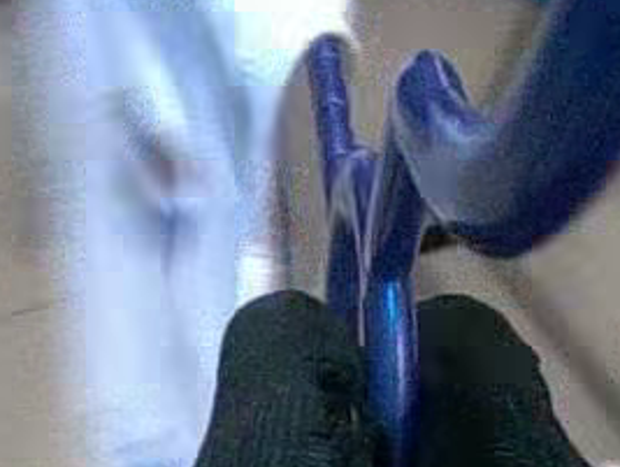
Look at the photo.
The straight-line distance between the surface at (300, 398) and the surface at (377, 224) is 0.8 in.
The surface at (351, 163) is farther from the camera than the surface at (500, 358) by 1.8 in.
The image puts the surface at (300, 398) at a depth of 2.9 in.
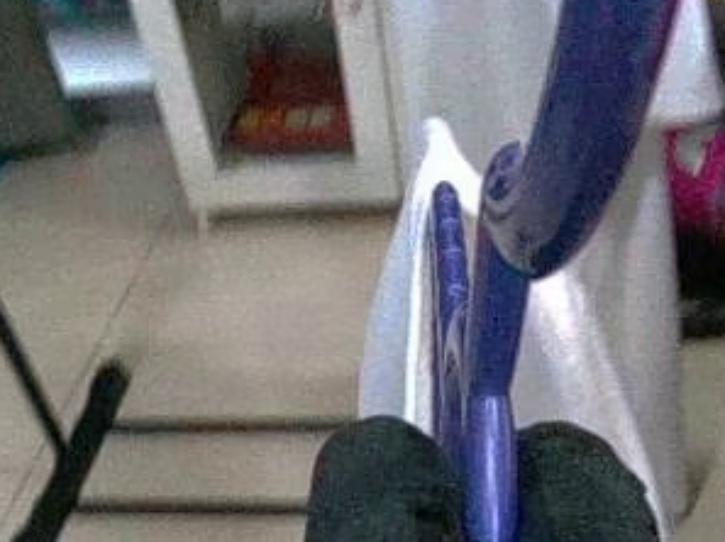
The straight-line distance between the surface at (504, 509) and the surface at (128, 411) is 50.5 in.
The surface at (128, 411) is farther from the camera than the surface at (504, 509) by 48.4 in.
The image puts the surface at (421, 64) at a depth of 37.0 in.
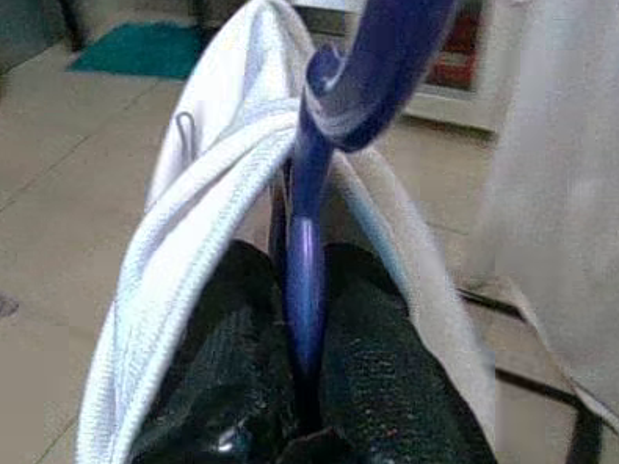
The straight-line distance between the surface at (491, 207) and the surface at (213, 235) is 39.5 in.
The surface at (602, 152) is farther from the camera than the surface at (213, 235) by 28.9 in.
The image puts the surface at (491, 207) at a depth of 40.8 in.
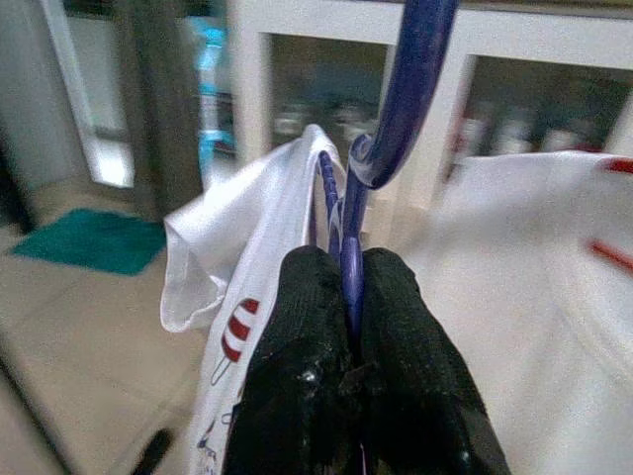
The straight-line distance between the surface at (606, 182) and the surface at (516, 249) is 2.8 in.
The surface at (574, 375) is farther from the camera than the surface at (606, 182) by 1.5 in.
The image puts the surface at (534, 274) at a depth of 10.5 in.
